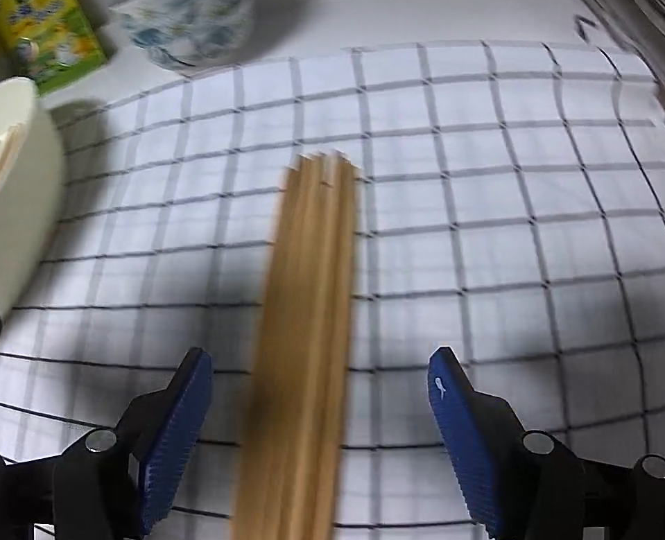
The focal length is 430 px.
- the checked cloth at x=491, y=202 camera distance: 23.5 cm
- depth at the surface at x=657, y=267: 19.4 cm
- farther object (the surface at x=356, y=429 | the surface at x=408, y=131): the surface at x=408, y=131
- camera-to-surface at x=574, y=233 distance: 21.5 cm
